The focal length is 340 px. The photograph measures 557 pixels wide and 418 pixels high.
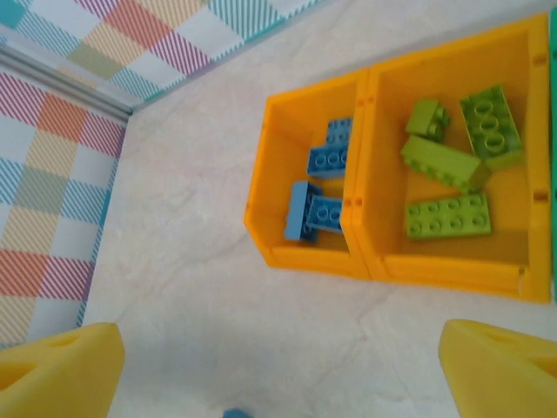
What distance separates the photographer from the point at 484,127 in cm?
27.5

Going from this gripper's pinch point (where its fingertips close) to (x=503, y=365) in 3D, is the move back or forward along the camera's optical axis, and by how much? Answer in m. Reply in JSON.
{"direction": "back", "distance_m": 0.025}

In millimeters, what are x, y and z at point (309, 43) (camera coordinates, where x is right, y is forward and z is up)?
(48, 469, 229)

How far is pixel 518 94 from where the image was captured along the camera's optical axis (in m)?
0.268

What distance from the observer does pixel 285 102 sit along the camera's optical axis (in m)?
0.354

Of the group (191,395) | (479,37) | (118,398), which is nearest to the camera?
(479,37)

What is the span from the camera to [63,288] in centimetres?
73.4

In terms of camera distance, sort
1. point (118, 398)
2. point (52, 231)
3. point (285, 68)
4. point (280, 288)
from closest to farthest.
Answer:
1. point (280, 288)
2. point (285, 68)
3. point (118, 398)
4. point (52, 231)

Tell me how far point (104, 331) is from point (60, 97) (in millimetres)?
865

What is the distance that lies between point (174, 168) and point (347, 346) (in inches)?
17.26

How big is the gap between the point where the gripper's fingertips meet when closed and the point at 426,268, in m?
0.196

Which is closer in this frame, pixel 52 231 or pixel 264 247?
pixel 264 247

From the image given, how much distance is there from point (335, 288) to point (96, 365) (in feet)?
0.944

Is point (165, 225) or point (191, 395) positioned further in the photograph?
point (165, 225)

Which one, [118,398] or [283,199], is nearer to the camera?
[283,199]

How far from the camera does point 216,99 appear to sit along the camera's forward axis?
1.926 ft

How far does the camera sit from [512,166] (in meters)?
0.269

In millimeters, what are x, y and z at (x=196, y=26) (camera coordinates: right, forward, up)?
(-133, 579, 313)

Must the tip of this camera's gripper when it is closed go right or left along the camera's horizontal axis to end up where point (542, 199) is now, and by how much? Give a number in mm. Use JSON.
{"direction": "right", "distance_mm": 148}

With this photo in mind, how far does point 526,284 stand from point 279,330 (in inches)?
9.46

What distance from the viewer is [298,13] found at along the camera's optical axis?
0.508m

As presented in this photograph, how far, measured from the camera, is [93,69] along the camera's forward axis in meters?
0.723

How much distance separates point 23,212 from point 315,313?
0.661 metres

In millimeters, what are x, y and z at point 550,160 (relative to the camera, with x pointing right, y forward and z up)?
(158, 194, 28)

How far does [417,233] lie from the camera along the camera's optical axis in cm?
29.1

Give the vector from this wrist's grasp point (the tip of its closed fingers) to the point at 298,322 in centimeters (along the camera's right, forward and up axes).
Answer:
(2.4, 27.2, -8.5)

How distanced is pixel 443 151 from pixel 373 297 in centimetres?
14.3
